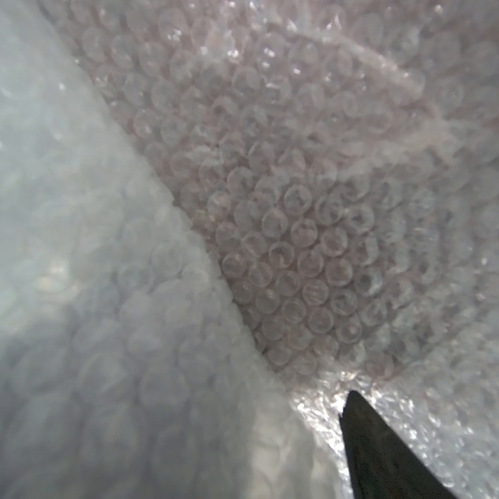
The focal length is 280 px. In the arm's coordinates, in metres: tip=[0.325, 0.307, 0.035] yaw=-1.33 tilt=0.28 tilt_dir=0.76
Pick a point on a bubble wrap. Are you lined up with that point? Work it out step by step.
Bubble wrap: at (400, 156)
Going straight down, the gripper lands at: (253, 372)
Error right in the picture ≈ 0.045 m
Error up in the picture ≈ 0.077 m
Picture right, in the arm's axes = (cos(yaw), sin(yaw)) = (cos(-1.33), sin(-1.33)) = (0.238, -0.971)
Picture up, in the arm's axes = (-sin(yaw), cos(yaw)) = (0.971, 0.238)
Move = error right * picture right + error up * picture up = 0.045 * (0.238, -0.971) + 0.077 * (0.971, 0.238) = (0.085, -0.025) m
Target = tip + move = (0.325, 0.307) + (0.085, -0.025) = (0.410, 0.282) m
Distance to move = sqrt(0.085^2 + (-0.025)^2) = 0.089 m
Lined up (within 0.02 m)? 0.089 >= 0.02, so no
